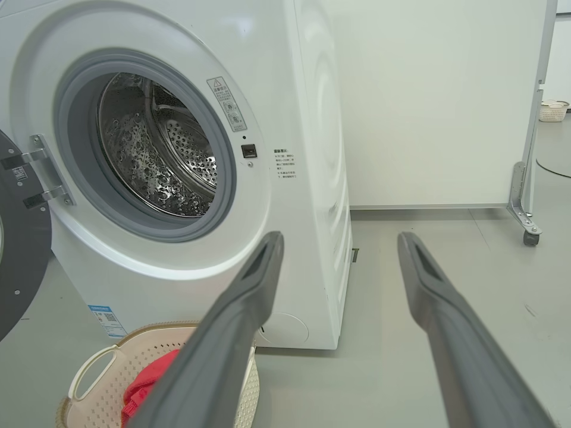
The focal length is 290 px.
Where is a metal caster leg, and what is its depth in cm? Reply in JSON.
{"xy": [533, 230], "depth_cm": 93.0}
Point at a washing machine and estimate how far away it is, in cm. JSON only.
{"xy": [87, 164], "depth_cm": 56.3}
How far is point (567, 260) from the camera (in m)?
0.872
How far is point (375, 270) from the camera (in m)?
0.949
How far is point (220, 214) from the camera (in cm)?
53.4
